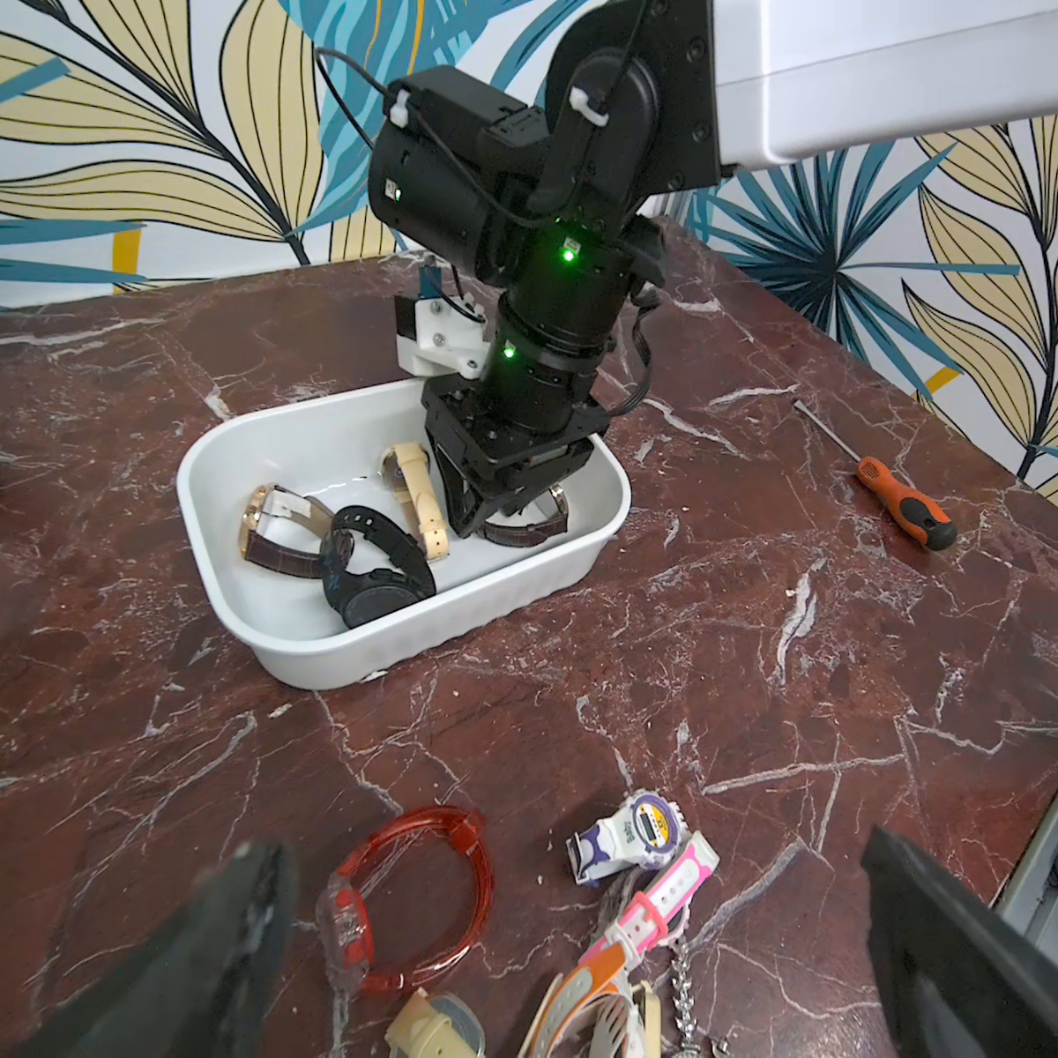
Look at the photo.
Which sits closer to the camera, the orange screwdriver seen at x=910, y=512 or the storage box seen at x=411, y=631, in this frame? The storage box
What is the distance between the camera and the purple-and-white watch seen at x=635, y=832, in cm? 28.1 cm
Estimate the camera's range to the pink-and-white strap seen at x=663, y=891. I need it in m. 0.269 m
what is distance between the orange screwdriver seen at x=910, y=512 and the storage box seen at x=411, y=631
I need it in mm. 425 mm
